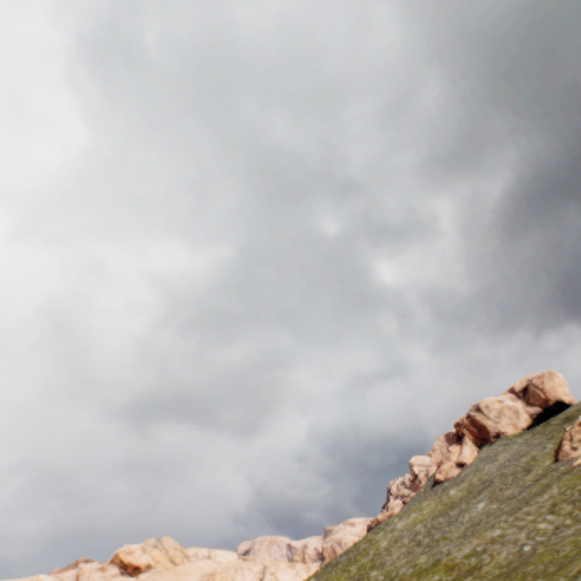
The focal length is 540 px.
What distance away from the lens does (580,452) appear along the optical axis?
226 ft

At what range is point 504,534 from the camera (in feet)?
161

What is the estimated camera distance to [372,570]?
232 ft

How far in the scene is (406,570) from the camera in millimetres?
60751

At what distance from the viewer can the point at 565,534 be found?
39.6m

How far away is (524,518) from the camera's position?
2022 inches

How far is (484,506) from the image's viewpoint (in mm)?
71508
